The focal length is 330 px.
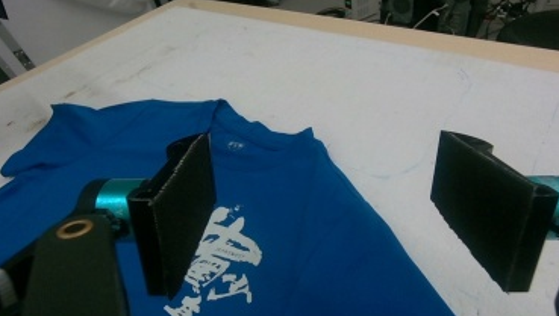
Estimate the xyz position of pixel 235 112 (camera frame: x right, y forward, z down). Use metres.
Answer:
(-0.046, 0.352, -0.048)

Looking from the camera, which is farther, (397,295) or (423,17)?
(423,17)

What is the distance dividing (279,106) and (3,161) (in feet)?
1.052

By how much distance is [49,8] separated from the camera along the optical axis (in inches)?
61.67

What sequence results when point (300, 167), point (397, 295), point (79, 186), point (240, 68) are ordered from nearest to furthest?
point (397, 295), point (300, 167), point (79, 186), point (240, 68)

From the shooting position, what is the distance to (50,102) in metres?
0.470

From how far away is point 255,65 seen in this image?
426mm

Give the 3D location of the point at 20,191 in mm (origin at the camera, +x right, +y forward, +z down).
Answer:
(-256, 332, 33)

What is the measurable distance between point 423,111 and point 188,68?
0.315 m

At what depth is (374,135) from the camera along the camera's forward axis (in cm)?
29.0

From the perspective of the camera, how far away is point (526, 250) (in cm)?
7.1

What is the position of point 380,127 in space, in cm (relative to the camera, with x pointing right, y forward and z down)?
(9.2, 29.5, -2.7)

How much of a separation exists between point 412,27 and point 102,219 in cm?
164.7

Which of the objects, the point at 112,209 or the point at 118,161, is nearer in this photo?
the point at 112,209

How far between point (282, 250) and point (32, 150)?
0.329m

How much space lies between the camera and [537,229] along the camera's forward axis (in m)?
0.069

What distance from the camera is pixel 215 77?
425mm

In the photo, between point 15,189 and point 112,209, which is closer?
point 112,209

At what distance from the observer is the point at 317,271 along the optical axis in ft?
0.667

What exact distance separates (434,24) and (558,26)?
2.776 ft

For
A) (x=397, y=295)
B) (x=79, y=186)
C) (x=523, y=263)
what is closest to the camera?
(x=523, y=263)

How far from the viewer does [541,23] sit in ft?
2.567

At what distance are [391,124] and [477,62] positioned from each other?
13.2 cm
